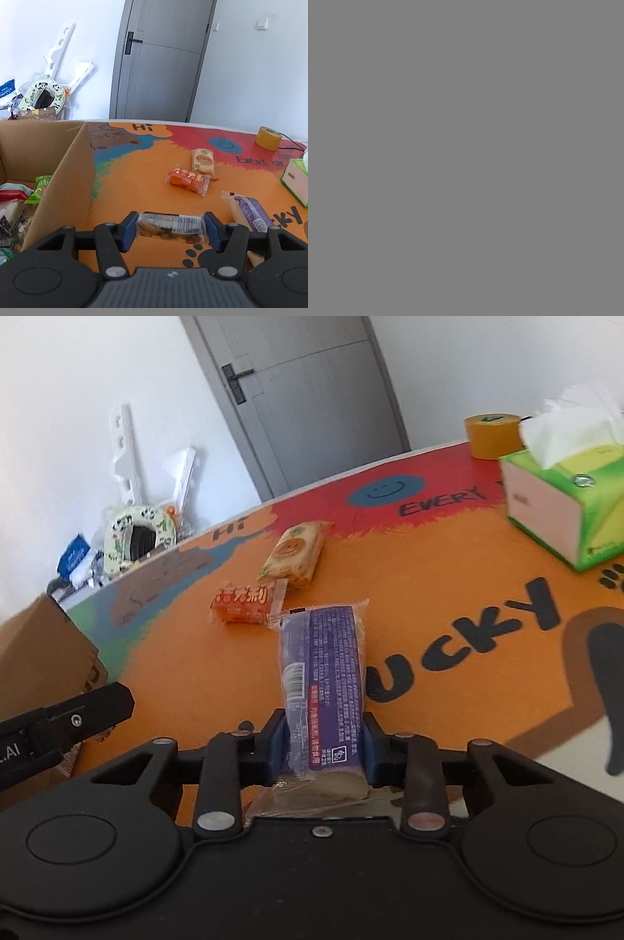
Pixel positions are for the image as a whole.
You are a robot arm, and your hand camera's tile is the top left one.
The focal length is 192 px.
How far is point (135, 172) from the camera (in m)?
0.309
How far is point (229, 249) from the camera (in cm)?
7.5
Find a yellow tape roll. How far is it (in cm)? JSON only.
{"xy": [268, 138], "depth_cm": 51.2}
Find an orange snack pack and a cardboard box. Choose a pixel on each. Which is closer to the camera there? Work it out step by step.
Orange snack pack: at (188, 180), depth ≈ 28.5 cm
Cardboard box: at (71, 163), depth ≈ 15.0 cm
Comparison: 15.0 < 28.5
Closer: cardboard box
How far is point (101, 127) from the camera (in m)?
0.436
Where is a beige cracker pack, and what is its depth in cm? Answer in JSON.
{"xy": [202, 161], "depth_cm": 32.9}
